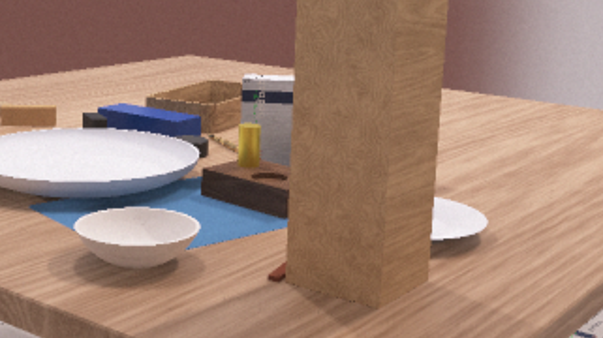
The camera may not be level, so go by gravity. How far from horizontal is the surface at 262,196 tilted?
About 89 degrees.
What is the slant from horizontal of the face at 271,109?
About 90 degrees.
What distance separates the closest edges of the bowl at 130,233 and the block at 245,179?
About 0.133 meters.
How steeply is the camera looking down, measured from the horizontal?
About 14 degrees.
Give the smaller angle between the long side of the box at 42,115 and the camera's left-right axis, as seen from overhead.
About 10 degrees.
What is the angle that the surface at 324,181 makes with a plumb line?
About 0 degrees.
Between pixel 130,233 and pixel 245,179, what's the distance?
About 0.169 meters.
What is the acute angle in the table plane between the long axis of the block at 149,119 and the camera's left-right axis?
About 32 degrees.
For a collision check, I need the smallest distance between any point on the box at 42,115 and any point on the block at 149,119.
About 0.060 meters.
